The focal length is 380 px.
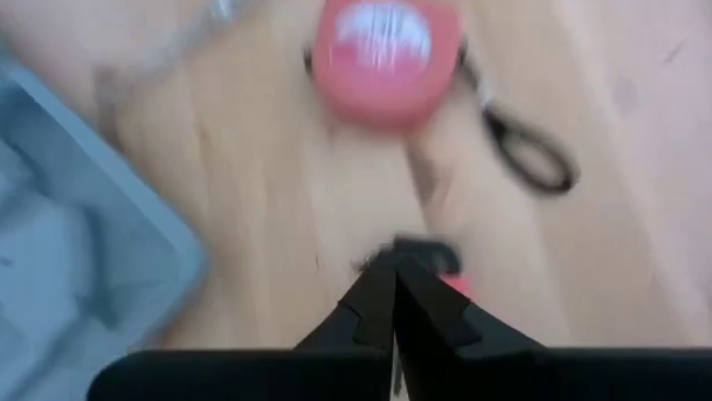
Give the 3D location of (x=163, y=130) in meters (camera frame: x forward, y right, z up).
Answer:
(0.167, -0.086, 0.031)

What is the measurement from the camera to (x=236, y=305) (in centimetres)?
15.0

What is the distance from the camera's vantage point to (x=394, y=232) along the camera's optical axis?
15.4cm

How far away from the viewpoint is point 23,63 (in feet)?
0.58

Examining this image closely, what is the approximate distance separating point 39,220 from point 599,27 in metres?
0.25

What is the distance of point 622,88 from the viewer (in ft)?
0.54

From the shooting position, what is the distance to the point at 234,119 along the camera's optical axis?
0.548 feet

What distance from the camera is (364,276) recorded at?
88 millimetres

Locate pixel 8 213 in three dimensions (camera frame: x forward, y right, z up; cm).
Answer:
(14.8, -13.8, -0.5)

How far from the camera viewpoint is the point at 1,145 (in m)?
0.15

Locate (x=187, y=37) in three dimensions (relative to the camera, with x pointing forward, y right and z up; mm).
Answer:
(177, -79, 76)

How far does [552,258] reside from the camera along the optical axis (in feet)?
0.49

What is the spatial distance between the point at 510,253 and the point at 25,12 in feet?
0.83

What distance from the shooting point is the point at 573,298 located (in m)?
0.15

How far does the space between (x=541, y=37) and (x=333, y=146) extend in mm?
107

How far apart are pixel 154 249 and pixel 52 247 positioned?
37 millimetres

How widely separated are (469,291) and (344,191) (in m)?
0.06

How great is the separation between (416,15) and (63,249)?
165 mm

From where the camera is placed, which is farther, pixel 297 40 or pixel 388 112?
pixel 297 40
